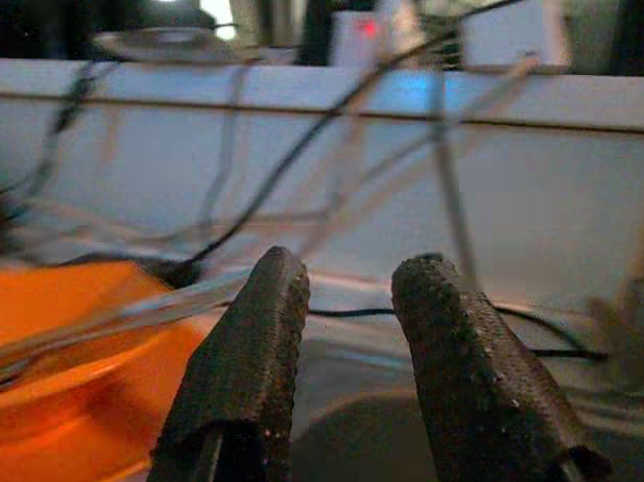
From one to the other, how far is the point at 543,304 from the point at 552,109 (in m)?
0.169

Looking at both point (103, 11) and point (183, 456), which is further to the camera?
point (103, 11)

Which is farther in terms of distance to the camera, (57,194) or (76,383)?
(57,194)

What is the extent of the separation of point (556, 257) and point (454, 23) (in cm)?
21.9

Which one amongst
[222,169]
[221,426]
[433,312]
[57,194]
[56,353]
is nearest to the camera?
[221,426]

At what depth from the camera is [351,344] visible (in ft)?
1.192

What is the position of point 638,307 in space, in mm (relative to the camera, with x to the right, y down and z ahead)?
(238, 50, 310)

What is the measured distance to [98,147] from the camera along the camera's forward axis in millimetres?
452

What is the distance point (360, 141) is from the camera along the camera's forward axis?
1.191ft

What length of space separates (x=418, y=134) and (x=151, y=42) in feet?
0.805

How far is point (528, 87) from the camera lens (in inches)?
12.66

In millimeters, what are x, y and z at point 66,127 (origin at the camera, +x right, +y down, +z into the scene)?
(-233, -103, 376)

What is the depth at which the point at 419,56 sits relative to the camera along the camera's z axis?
344 millimetres

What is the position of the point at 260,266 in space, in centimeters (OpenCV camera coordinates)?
(-1.4, 0.6, 9.4)

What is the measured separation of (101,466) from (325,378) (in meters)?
0.156

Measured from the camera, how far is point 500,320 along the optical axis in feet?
0.241

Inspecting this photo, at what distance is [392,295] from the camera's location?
0.110 meters

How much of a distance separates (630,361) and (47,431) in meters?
0.375

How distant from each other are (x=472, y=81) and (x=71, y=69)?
395mm

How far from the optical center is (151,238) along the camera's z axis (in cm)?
45.1

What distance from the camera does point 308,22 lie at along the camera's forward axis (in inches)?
16.67

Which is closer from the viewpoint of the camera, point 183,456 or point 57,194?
point 183,456

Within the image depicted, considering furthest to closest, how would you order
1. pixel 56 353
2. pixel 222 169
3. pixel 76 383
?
pixel 222 169, pixel 56 353, pixel 76 383
